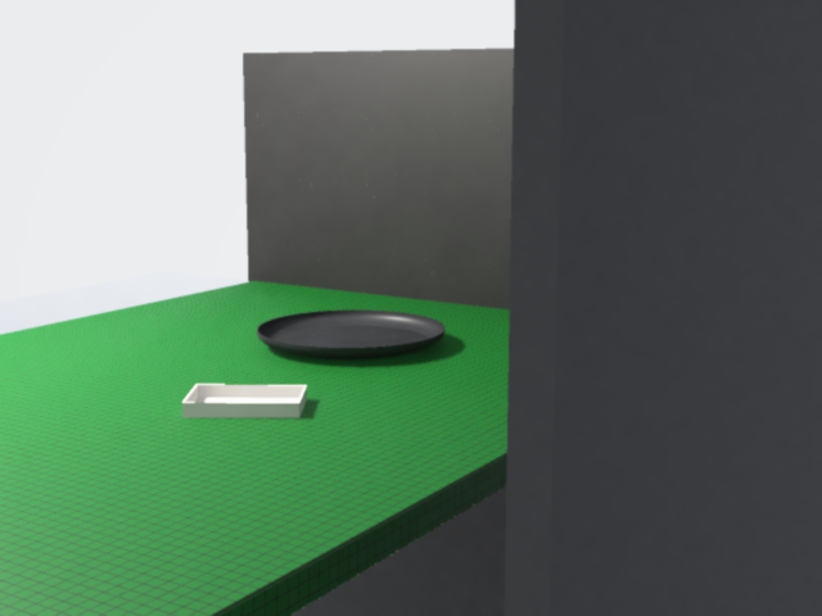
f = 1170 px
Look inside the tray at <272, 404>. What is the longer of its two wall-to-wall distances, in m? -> 0.11
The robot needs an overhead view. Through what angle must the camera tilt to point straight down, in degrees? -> 79
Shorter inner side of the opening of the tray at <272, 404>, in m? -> 0.06
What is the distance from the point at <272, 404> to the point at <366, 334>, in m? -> 0.36
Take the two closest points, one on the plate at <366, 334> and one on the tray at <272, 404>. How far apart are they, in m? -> 0.14
